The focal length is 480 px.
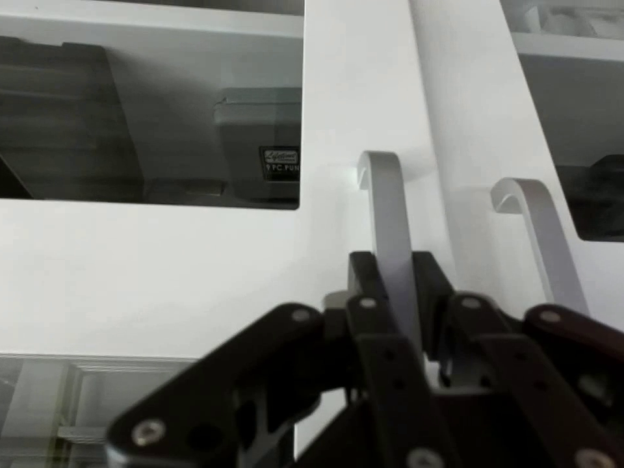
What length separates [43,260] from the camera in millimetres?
194

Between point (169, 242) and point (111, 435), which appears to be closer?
point (111, 435)

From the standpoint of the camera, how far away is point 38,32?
362 mm

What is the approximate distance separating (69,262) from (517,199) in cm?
19.5

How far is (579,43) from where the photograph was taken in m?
0.39

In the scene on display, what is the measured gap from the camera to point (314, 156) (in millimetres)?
228

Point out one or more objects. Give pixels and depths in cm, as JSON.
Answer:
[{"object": "label", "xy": [279, 164], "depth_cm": 44.3}]

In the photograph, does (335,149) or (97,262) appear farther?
(335,149)

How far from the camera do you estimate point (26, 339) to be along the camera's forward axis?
0.582 feet

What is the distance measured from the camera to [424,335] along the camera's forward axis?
0.15m

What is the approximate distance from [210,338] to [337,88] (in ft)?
0.48

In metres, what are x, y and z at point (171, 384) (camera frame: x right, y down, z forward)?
(-0.028, 0.030, 0.094)

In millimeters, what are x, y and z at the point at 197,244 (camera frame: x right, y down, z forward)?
(-48, 4, 201)

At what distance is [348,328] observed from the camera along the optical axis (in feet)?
0.40

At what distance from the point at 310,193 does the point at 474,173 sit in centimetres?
8.6

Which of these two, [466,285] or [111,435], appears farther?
[466,285]

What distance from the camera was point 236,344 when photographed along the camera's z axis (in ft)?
0.35

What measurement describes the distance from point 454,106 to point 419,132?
0.132ft
